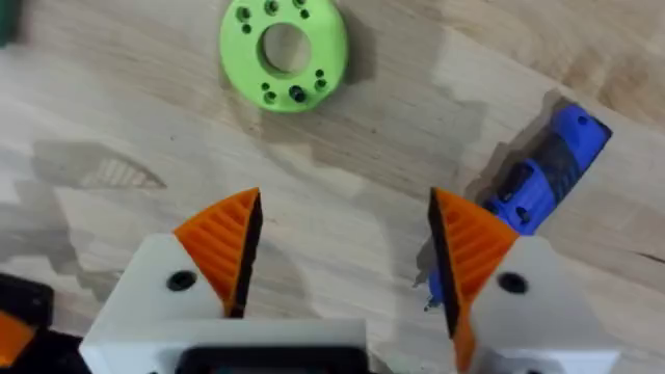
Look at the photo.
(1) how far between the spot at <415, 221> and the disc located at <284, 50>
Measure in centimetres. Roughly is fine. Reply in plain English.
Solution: roughly 19 centimetres
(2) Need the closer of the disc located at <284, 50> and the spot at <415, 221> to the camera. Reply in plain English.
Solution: Looks like the disc located at <284, 50>.
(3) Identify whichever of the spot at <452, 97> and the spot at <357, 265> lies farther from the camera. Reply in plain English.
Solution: The spot at <357, 265> is further away.
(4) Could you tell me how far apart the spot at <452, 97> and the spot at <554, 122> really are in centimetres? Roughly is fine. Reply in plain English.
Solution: It comes to 8 centimetres.
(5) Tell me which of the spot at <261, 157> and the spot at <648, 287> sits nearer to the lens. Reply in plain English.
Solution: I'd say the spot at <261, 157>.
